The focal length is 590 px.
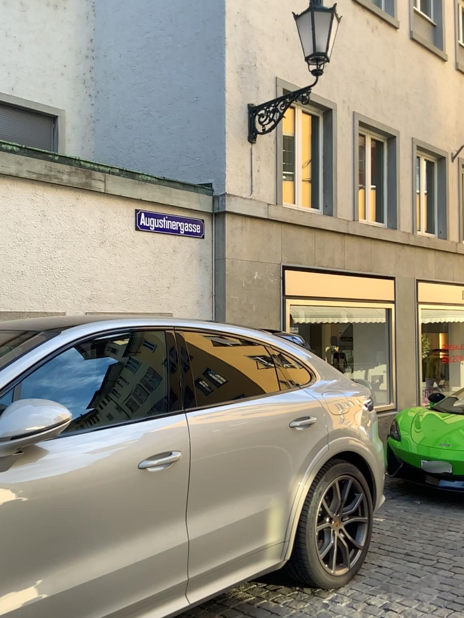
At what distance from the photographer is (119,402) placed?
3.07 metres

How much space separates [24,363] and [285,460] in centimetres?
155

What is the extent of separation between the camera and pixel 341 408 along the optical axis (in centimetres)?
367

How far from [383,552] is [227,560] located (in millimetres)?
1534

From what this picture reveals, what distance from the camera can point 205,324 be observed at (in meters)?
3.20

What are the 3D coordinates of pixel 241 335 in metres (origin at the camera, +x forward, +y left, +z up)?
(3.41, -0.05, -0.15)

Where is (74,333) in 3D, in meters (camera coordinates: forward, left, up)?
(2.68, 0.71, -0.11)

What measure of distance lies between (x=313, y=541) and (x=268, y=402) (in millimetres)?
869

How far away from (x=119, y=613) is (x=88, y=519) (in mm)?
455

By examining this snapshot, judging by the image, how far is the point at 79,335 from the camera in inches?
106

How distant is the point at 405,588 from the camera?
11.3ft

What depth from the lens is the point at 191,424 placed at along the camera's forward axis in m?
2.81

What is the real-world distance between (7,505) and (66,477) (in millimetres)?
239

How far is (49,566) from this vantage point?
2232 mm

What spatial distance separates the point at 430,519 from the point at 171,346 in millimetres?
2981

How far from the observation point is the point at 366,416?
13.0 ft

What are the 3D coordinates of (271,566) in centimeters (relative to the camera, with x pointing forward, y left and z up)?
(326, -22, -141)

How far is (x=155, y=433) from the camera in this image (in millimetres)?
2654
